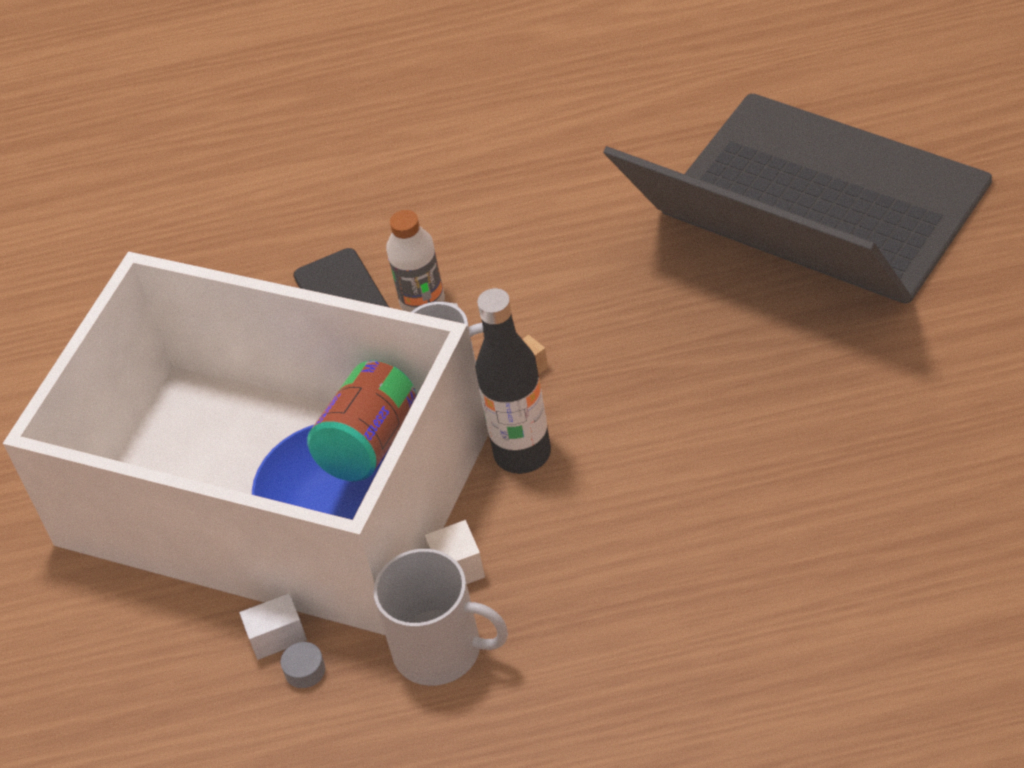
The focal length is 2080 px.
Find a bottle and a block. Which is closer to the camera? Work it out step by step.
Bottle: at (413, 262), depth ≈ 220.8 cm
Block: at (273, 626), depth ≈ 199.0 cm
Compare the depths: 199.0 < 220.8
Closer to the camera: block
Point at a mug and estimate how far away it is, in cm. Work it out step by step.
Position in the image: (426, 598)
Edges: (389, 562), (468, 669)
Size in pixels = √((468 - 389)² + (669 - 562)²) = 133 px
Real size ≈ 12.7 cm
Distance from the camera = focal length · real size / size in pixels = 2080 · 12.7 / 133 = 198.6 cm
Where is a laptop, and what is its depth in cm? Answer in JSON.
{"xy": [820, 188], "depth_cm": 230.5}
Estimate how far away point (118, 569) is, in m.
2.10
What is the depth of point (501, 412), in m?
2.04
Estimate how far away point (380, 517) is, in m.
1.92
